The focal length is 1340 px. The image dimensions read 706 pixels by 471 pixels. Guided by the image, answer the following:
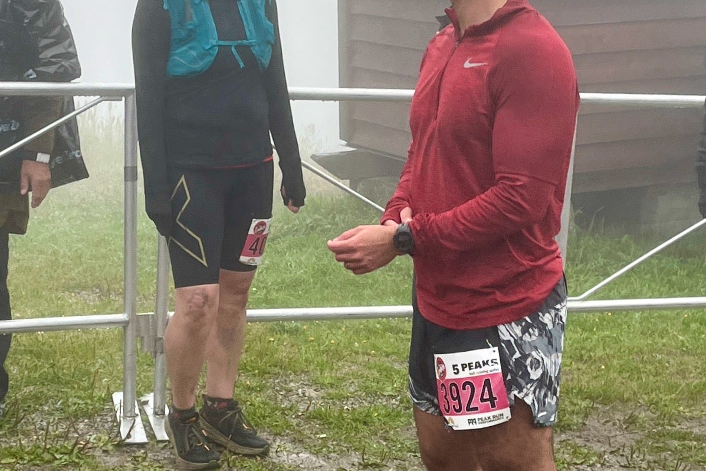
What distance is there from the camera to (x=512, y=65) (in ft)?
10.1

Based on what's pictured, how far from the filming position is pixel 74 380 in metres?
6.09

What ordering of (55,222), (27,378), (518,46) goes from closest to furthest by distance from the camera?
(518,46)
(27,378)
(55,222)

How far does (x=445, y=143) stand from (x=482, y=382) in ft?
1.91

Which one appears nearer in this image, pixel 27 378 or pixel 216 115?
pixel 216 115

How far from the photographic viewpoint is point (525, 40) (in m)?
3.11

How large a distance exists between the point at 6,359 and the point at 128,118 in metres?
1.56

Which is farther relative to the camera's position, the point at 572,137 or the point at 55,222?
the point at 55,222

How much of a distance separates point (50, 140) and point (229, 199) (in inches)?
36.9

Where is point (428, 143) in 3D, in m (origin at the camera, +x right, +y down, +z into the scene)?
(0.19, -0.23, 3.30)

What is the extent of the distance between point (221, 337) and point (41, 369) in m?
1.54

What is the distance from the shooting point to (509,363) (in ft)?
10.5

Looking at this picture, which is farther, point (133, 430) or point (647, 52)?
point (647, 52)

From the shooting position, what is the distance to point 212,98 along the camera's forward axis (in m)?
4.79

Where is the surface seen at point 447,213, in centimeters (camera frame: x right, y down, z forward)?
(23, -5, 316)

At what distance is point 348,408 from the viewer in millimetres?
5851

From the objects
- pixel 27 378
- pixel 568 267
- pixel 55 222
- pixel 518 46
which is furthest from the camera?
pixel 55 222

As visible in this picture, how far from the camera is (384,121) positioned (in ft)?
37.6

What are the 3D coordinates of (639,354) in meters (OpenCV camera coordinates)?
(1.54, 0.64, 7.12)

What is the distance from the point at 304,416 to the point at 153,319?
0.78 m

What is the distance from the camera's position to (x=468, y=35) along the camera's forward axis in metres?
3.22

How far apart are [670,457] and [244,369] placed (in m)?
2.15

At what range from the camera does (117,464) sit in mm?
5029
